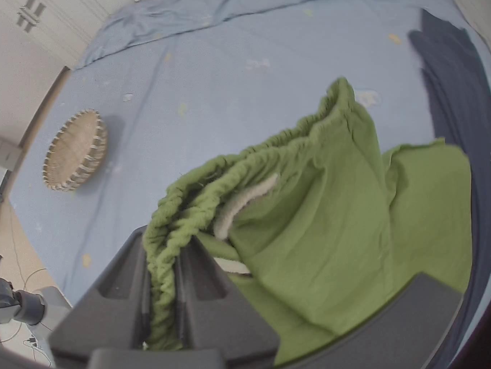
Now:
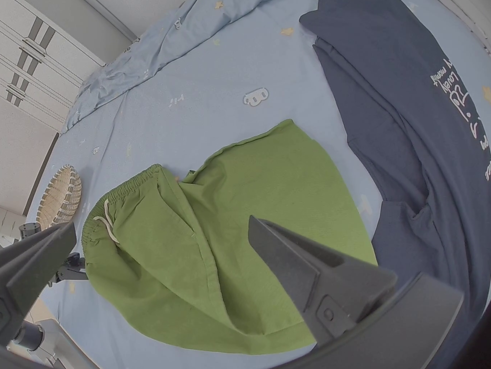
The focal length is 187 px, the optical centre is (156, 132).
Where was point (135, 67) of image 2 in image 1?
[193, 9]
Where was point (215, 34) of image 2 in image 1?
[306, 3]
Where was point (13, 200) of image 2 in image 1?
[10, 131]
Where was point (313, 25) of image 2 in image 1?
[421, 47]
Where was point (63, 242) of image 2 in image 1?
on the gripper
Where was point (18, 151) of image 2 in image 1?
[22, 81]
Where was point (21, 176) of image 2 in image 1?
[21, 107]
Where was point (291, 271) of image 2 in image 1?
on the gripper
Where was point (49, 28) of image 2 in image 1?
out of view
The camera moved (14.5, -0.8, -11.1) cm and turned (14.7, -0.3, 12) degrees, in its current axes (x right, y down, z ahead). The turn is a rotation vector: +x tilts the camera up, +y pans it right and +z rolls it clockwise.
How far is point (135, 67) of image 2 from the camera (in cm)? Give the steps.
Match in image 1: (193, 9)
Lens distortion: too large to triangulate
Depth ≈ 77.4 cm
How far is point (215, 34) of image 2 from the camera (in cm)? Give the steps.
Match in image 1: (306, 3)
Lens distortion: too large to triangulate
Depth ≈ 55.2 cm
